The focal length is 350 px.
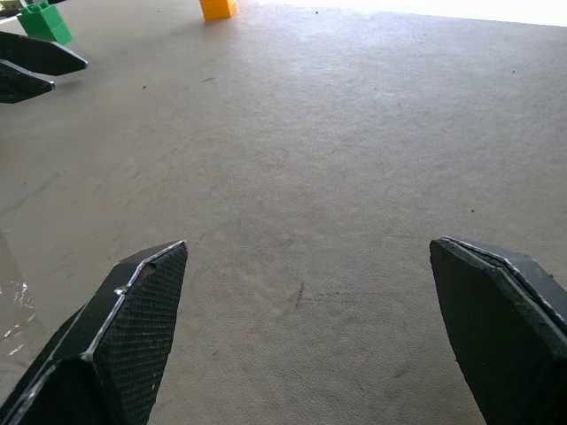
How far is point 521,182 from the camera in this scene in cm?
13.7

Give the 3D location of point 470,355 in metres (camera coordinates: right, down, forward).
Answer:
(0.043, 0.032, 0.077)

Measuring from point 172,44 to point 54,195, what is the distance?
0.693 feet

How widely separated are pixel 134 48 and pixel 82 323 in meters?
0.355

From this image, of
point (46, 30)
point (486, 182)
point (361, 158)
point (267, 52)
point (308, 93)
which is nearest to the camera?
point (486, 182)

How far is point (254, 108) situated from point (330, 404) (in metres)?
0.173

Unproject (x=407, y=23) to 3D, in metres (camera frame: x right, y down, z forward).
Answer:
(0.103, -0.151, 0.277)

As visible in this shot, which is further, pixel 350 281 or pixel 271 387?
pixel 350 281

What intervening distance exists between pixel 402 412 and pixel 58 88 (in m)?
0.342

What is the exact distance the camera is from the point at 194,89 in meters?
0.253

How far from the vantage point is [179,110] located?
0.234 metres

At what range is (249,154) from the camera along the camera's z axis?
18.5cm

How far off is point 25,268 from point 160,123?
11.6cm

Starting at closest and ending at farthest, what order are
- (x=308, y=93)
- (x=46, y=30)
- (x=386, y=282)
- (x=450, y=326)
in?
(x=450, y=326) < (x=386, y=282) < (x=308, y=93) < (x=46, y=30)

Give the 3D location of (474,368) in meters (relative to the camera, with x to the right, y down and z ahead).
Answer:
(0.043, 0.034, 0.076)

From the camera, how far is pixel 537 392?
5.9cm

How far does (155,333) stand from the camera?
0.254 feet

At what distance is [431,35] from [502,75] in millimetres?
76

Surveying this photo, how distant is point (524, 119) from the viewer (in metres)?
0.165

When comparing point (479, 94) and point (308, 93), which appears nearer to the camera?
point (479, 94)

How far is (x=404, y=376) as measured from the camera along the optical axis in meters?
0.093

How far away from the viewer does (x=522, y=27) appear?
9.33 inches

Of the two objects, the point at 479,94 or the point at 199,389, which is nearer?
the point at 199,389
